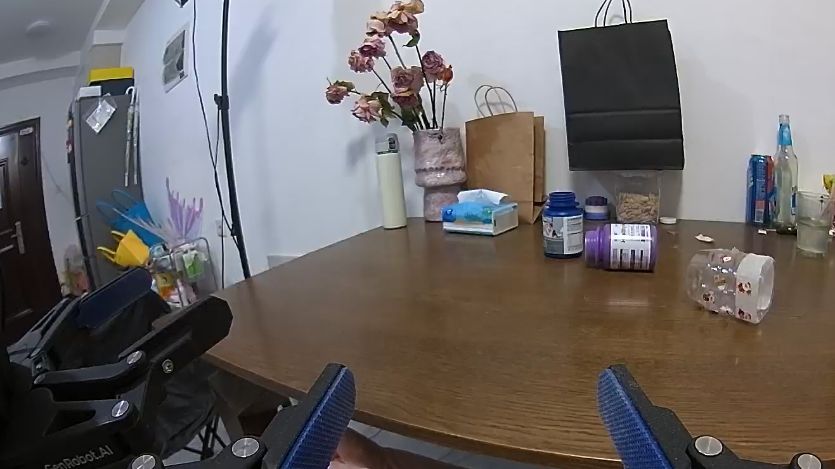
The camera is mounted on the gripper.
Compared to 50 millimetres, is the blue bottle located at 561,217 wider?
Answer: Yes
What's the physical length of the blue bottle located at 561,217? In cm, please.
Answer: 10.1 centimetres
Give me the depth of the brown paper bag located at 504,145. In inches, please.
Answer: 35.5 inches
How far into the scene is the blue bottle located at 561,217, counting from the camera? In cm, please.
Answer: 57.6 centimetres
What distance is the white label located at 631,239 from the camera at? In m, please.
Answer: 0.489 metres
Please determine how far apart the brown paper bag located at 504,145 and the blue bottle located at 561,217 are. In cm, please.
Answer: 39.3 centimetres
